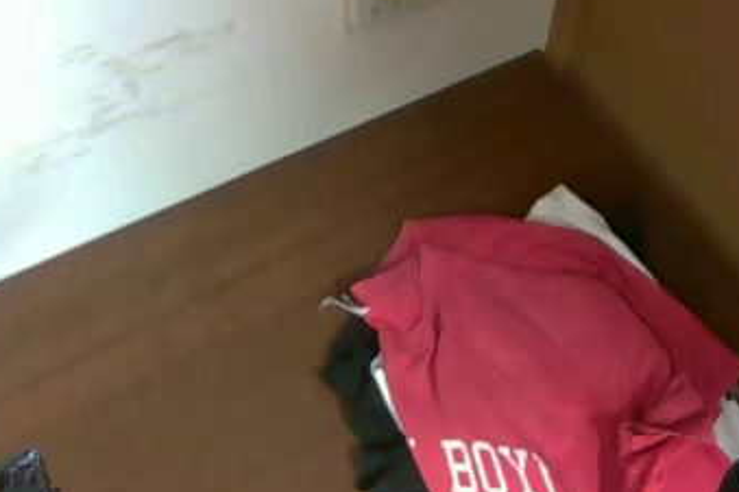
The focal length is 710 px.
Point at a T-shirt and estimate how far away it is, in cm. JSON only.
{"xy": [559, 375], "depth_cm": 57.3}
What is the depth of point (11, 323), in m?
0.629
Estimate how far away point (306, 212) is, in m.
0.684
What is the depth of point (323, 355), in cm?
60.9
